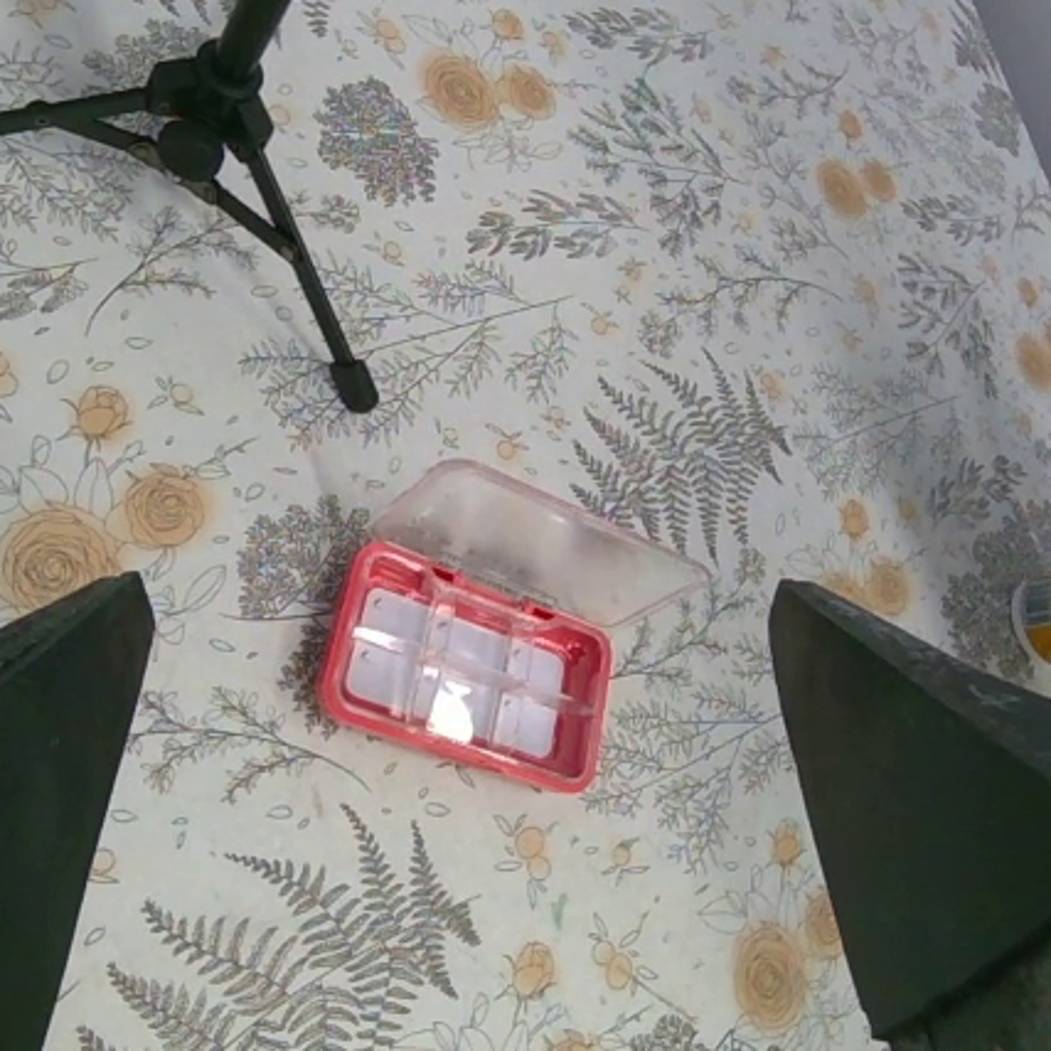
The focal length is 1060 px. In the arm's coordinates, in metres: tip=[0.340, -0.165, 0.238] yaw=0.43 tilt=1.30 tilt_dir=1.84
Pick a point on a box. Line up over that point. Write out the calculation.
Box: at (498, 582)
Where the gripper would land: (106, 765)
Offset right in the image ≈ 0.145 m
Offset up in the image ≈ 0.081 m
Image right, in the arm's axes = (cos(yaw), sin(yaw)) = (cos(0.43), sin(0.43)) = (0.909, 0.417)
Image up, in the arm's axes = (-sin(yaw), cos(yaw)) = (-0.417, 0.909)
Move = offset right · image right + offset up · image up = 0.145 · (0.909, 0.417) + 0.081 · (-0.417, 0.909) = (0.098, 0.134) m
Goal = tip + move = (0.340, -0.165) + (0.098, 0.134) = (0.438, -0.031) m
Length of the move = √(0.098² + 0.134²) = 0.166 m
Lined up before the move (within 0.02 m)? 0.166 ≥ 0.02, so no
